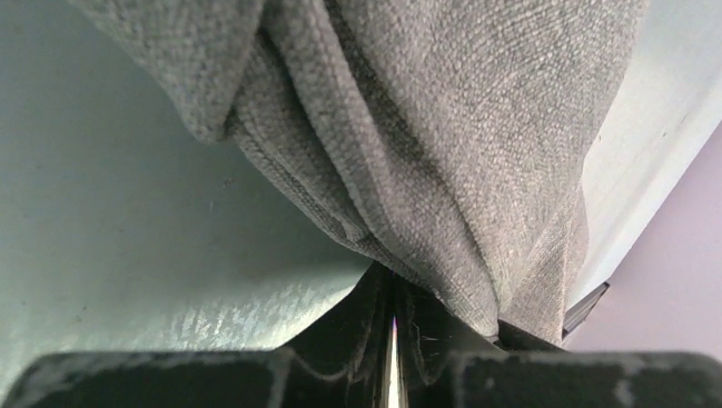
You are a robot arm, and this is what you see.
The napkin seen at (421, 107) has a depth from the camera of 85 millimetres.
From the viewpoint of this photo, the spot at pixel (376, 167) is 85 millimetres away.
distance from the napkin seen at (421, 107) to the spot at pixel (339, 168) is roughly 18 millimetres
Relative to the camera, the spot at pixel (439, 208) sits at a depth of 101 millimetres.
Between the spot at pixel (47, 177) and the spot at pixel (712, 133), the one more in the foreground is the spot at pixel (47, 177).
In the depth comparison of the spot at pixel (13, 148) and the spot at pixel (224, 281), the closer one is the spot at pixel (13, 148).
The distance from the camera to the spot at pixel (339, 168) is 84 millimetres.
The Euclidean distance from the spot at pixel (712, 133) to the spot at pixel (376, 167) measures 805 millimetres.
